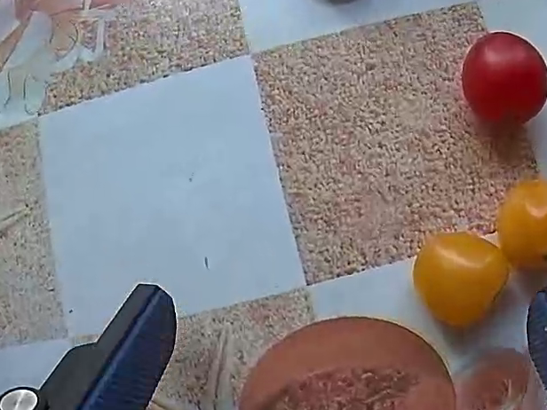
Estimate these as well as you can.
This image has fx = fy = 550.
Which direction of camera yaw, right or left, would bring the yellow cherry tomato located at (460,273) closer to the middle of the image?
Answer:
right
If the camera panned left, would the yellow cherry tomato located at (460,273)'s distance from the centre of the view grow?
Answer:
yes
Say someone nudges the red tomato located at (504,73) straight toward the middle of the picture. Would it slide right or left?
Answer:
left
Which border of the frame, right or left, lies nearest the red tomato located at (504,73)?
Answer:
right
